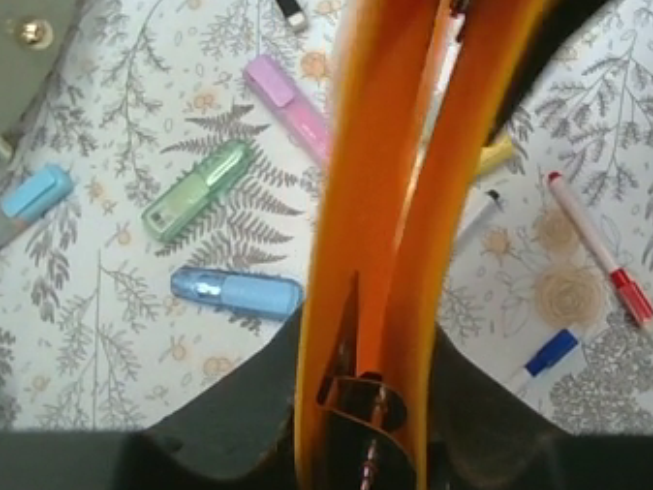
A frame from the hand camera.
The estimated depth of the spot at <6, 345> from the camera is 20.4 inches.
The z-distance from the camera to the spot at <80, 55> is 22.0 inches.
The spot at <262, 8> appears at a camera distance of 21.1 inches.
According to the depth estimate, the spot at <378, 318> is 3.3 inches from the camera.
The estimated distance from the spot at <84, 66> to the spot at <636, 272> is 15.9 inches.
